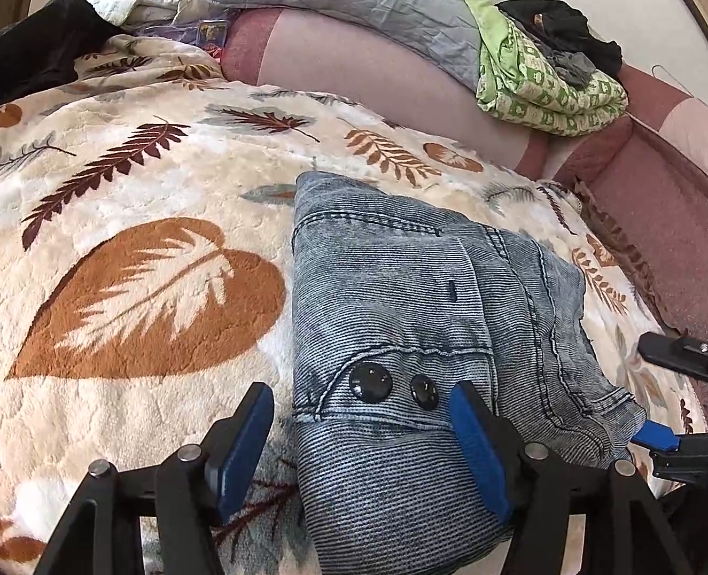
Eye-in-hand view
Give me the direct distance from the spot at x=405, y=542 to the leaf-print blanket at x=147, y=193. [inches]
10
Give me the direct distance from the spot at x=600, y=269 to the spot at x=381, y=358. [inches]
21
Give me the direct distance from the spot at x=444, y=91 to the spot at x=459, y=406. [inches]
26
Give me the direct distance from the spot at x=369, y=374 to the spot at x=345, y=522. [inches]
2
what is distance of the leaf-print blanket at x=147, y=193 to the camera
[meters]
0.20
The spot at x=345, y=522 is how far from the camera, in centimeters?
8
